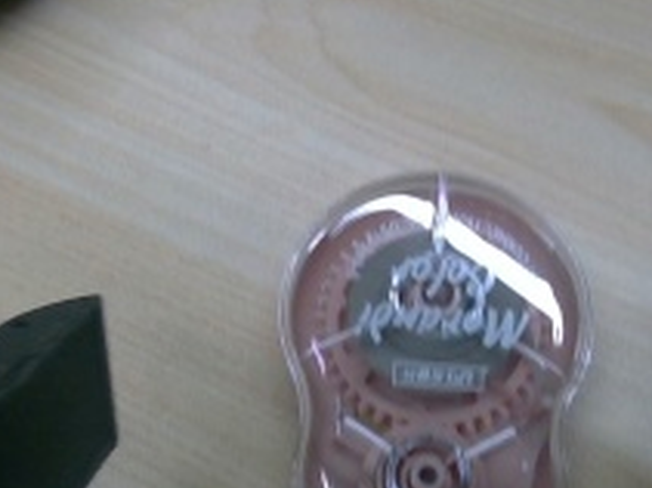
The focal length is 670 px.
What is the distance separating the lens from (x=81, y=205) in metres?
0.14

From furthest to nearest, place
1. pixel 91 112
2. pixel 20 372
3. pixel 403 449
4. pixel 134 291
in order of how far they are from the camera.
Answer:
pixel 91 112, pixel 134 291, pixel 403 449, pixel 20 372

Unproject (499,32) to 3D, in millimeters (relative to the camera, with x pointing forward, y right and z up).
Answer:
(157, 41, 49)

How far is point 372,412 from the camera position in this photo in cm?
10.4

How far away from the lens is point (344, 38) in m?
0.16

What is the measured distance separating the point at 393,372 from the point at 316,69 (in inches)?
3.12

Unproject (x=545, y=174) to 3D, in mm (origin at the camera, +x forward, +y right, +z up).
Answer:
(138, 46, 14)

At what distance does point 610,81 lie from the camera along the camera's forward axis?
14.8 centimetres

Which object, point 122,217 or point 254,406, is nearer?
point 254,406

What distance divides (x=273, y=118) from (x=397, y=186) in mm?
41

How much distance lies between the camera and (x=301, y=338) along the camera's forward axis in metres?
0.11

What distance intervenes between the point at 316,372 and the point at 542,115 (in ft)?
0.25

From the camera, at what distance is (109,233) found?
139mm

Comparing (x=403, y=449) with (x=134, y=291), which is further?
(x=134, y=291)

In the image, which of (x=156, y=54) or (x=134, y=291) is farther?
(x=156, y=54)

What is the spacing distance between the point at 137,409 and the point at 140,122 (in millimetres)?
65

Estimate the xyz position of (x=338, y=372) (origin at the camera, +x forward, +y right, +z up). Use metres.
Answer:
(0.108, 0.002, -0.021)

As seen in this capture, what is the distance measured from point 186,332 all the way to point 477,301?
0.180 feet

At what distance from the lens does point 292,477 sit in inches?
4.46

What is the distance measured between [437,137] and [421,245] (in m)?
0.04

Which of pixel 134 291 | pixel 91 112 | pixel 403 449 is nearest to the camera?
pixel 403 449

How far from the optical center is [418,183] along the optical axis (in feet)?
0.40

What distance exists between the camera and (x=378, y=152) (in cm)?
14.3
